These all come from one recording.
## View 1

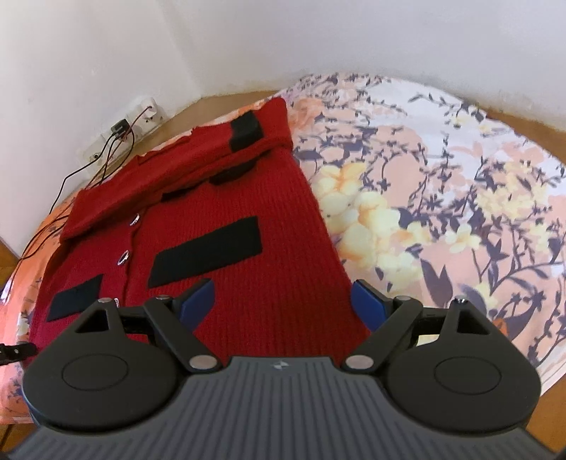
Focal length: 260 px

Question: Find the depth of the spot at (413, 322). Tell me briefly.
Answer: The spot at (413, 322) sits about 0.074m away.

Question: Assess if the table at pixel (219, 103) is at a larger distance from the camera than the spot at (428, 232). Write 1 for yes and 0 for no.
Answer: 1

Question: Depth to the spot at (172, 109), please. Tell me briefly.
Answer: The depth is 0.726m.

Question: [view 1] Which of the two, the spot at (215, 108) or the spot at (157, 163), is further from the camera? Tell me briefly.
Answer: The spot at (215, 108), I'd say.

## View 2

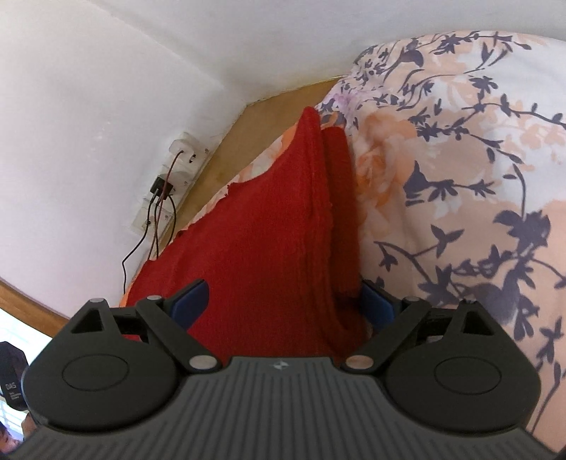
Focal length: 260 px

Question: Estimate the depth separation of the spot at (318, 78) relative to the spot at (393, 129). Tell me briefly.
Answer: Something like 0.191m.

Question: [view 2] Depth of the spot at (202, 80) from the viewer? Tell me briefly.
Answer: Around 0.570m.

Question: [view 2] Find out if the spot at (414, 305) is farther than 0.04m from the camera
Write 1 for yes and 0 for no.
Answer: 1

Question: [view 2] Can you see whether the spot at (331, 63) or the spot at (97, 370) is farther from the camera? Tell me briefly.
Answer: The spot at (331, 63), it's more distant.

